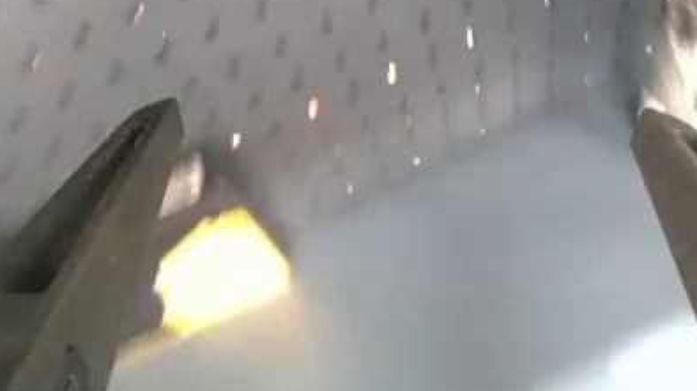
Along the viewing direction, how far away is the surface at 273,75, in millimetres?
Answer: 306mm.
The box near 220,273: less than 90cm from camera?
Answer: Yes.
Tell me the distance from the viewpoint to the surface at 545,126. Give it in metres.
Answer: 0.389m.
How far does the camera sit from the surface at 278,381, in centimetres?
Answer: 35.1cm.
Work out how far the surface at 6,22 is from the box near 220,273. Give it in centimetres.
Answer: 18.0cm.
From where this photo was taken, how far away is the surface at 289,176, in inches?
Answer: 14.2in.
